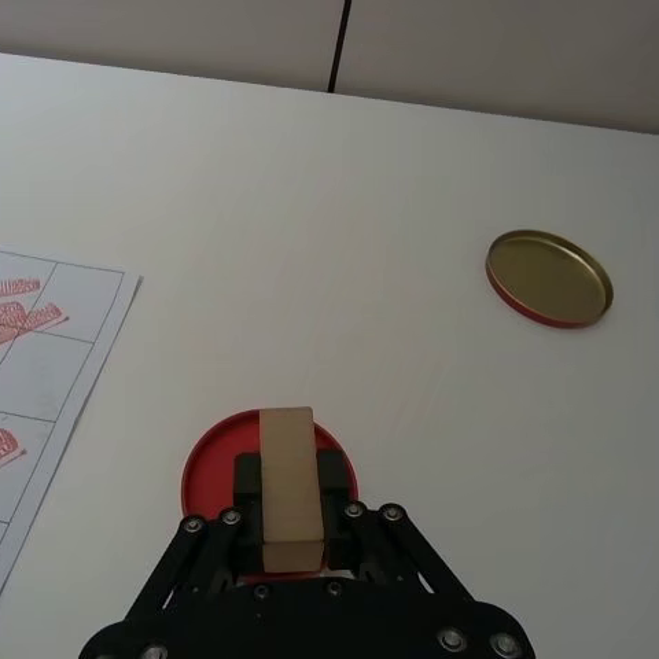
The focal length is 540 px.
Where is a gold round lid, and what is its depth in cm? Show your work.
Position in the image: (540, 271)
Endpoints: (490, 250), (607, 308)
Size in pixels = √((607 - 490)² + (308 - 250)²) = 131 px
True size ≈ 6.7 cm
Depth = focal length × true size / size in pixels = 540 × 6.7 / 131 = 27.6 cm
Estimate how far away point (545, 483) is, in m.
0.222
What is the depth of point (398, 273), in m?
0.282
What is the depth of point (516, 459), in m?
0.227
